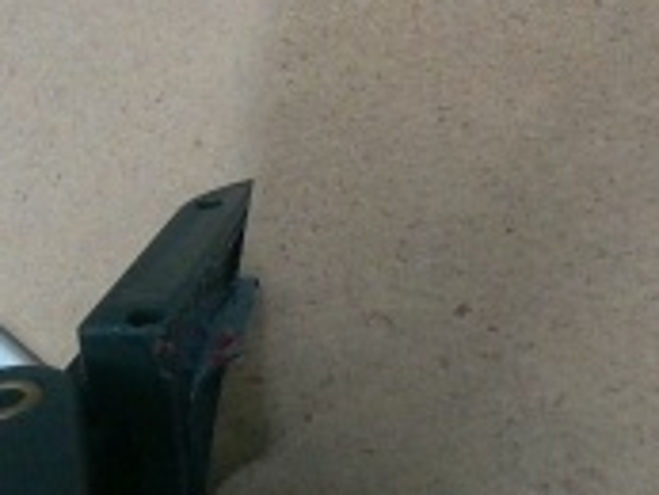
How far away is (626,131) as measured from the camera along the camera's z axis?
84mm

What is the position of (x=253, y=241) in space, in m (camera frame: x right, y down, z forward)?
(-0.008, -0.001, 0.089)

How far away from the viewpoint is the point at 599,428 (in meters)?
0.08

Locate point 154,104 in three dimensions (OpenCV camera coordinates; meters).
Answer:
(-0.030, -0.025, 0.147)

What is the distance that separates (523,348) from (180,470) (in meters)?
0.03

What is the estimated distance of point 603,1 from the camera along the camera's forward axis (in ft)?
0.30

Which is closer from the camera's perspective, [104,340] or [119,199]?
[104,340]

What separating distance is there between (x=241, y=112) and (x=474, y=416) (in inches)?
3.15

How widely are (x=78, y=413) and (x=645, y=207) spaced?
55 mm

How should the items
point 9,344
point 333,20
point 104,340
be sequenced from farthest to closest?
point 9,344 → point 333,20 → point 104,340

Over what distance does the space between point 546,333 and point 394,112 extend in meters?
0.03

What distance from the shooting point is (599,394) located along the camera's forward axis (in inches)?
3.02

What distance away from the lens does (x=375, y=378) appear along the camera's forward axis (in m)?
0.08

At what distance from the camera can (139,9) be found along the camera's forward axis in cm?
15.8

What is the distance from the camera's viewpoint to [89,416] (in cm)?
7.5

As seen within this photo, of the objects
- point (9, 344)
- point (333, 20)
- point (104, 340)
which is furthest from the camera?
point (9, 344)

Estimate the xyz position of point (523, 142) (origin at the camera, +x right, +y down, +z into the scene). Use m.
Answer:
(0.021, -0.011, 0.086)

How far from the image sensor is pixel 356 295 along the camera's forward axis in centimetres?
8.5

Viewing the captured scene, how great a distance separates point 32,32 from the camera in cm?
16.5

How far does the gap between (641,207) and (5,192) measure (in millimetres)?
110

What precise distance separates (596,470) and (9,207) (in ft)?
0.36

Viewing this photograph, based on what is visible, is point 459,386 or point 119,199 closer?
point 459,386
